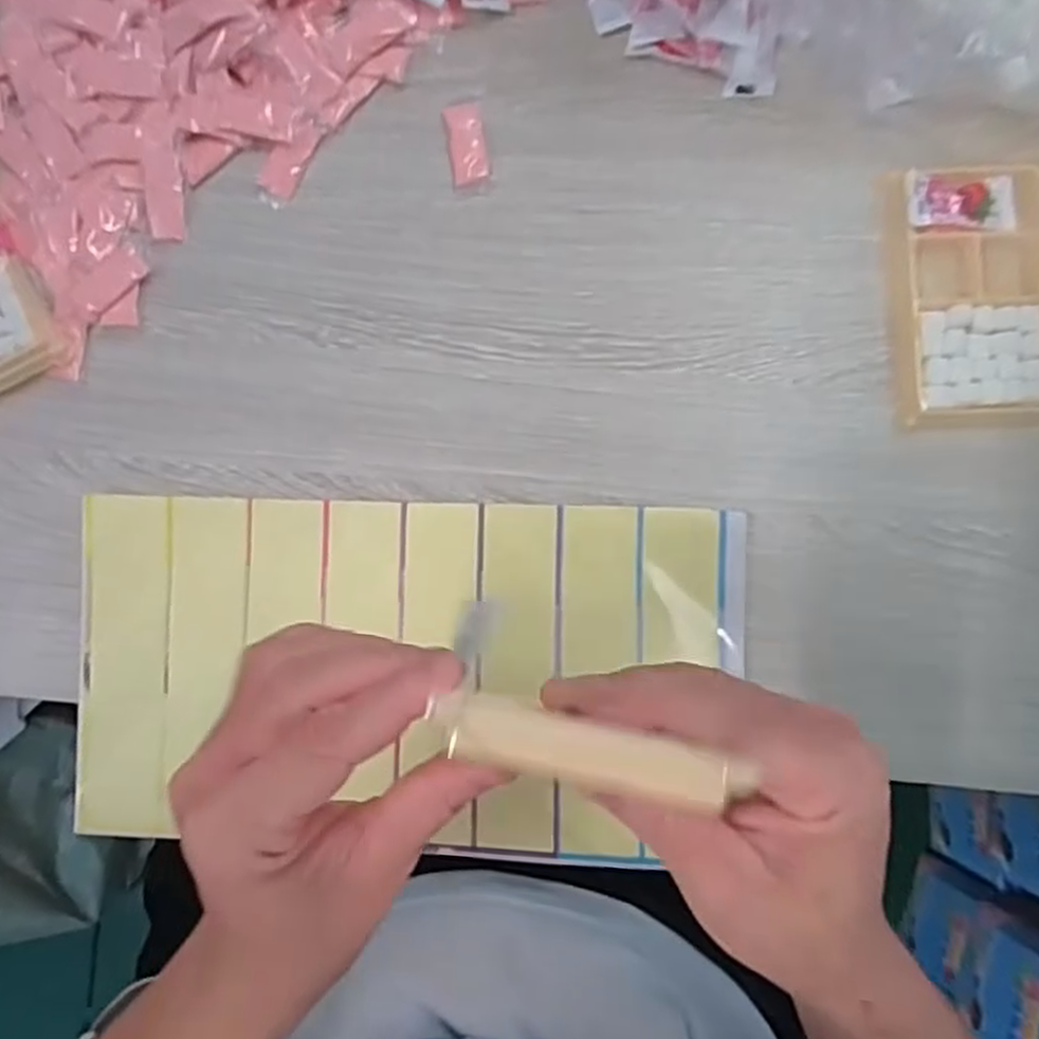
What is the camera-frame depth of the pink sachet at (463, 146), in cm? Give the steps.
Opposite edges: (460, 103), (474, 187)
Actual span across the view ≈ 4.5 cm
Span in the image = √((474 - 460)² + (187 - 103)²) = 85 px
Focal length ≈ 780 px
Depth = focal length · actual span / span in the image = 780 · 4.5 / 85 = 41.3 cm
